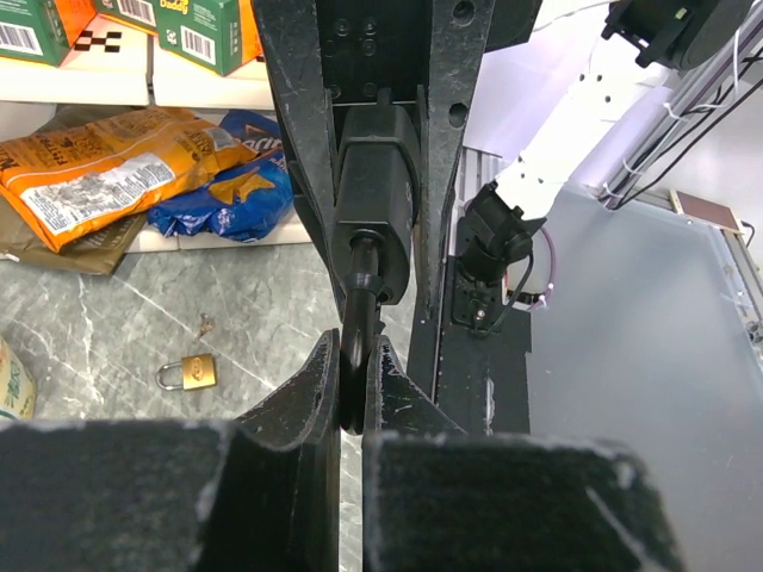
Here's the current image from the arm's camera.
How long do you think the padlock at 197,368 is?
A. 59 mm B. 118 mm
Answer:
A. 59 mm
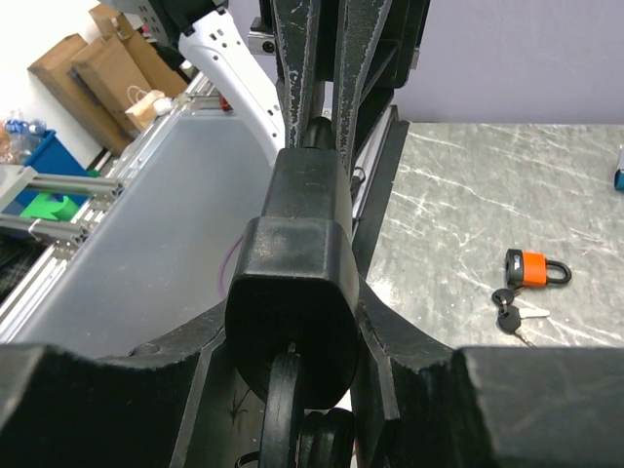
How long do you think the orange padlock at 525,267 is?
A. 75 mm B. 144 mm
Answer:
A. 75 mm
